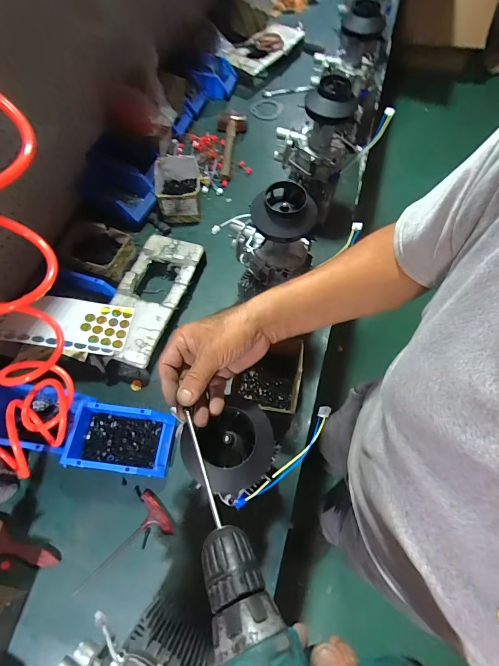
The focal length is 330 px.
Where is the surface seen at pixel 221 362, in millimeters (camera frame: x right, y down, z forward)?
(-30, 31, 356)

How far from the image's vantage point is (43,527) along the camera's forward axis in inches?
24.35

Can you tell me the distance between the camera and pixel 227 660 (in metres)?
0.203

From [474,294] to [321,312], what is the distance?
183 millimetres

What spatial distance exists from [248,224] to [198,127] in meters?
0.727

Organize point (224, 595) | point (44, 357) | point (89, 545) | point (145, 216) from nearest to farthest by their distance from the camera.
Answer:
point (224, 595)
point (89, 545)
point (44, 357)
point (145, 216)

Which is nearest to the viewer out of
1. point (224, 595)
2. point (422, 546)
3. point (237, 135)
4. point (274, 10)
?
point (224, 595)

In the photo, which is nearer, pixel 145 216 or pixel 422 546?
pixel 422 546

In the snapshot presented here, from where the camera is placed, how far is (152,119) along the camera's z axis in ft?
3.001

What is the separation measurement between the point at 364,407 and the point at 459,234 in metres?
0.267

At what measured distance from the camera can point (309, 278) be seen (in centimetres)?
38.7

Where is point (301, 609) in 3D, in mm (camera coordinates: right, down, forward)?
(174, 918, 1113)

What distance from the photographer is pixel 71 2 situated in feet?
3.437

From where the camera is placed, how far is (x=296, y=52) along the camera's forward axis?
1324 millimetres

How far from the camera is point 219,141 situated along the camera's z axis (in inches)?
43.17

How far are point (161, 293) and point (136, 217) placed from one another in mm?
227

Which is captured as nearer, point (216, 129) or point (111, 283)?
point (111, 283)

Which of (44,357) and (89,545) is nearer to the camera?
(89,545)

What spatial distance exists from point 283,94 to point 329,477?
1421 millimetres

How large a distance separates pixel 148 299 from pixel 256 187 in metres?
0.467

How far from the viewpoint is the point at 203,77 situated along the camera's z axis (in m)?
1.168

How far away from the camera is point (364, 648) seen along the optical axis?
1.074 metres

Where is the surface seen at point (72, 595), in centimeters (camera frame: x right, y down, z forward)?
(-30.3, 44.9, 57.3)
